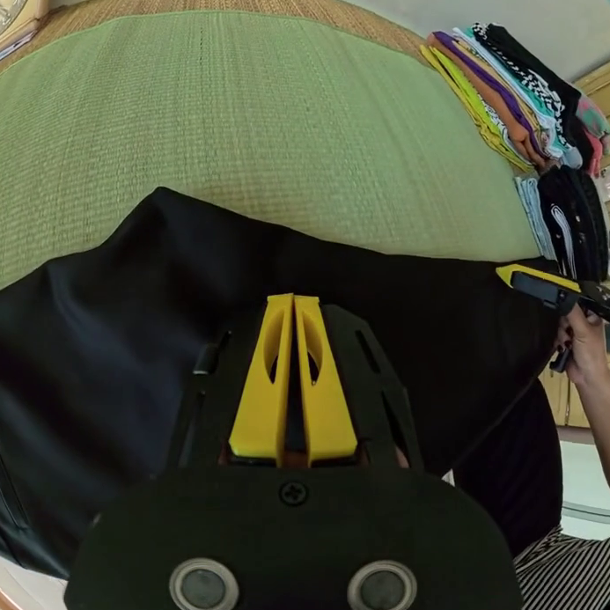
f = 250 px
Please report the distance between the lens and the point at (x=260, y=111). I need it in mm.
275
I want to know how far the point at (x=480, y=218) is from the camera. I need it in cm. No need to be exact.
42
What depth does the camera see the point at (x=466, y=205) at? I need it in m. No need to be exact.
0.40
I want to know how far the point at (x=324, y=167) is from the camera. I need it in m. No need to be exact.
0.30
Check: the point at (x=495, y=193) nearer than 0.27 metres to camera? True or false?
false
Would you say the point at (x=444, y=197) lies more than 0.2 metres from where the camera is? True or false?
true
